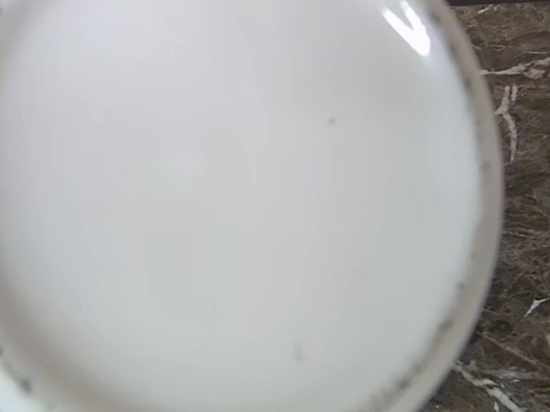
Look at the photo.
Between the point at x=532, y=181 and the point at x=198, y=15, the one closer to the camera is the point at x=198, y=15.
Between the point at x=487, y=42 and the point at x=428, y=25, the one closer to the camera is the point at x=428, y=25.
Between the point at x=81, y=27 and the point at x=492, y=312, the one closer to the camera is the point at x=81, y=27.
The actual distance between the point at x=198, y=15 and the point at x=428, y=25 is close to 3 cm.
